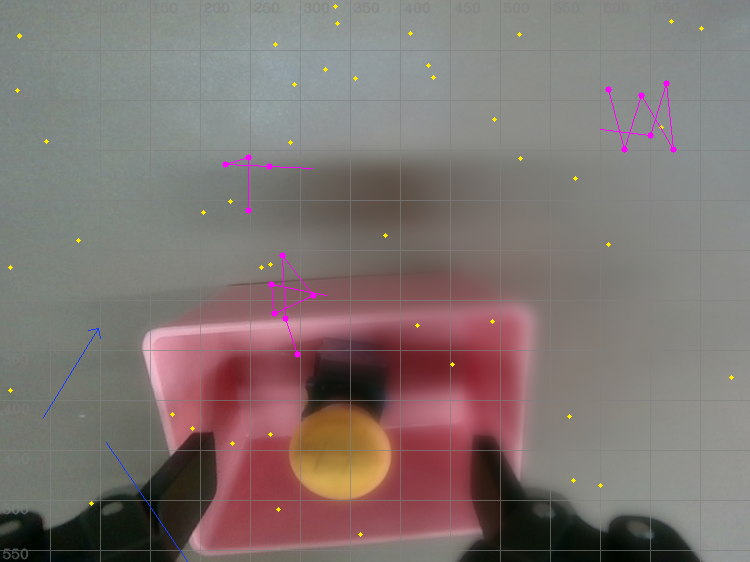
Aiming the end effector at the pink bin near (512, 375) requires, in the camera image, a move up.
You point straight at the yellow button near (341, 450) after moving 0.3 cm left and 0.3 cm down.
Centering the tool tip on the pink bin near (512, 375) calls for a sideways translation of 6.6 cm right.
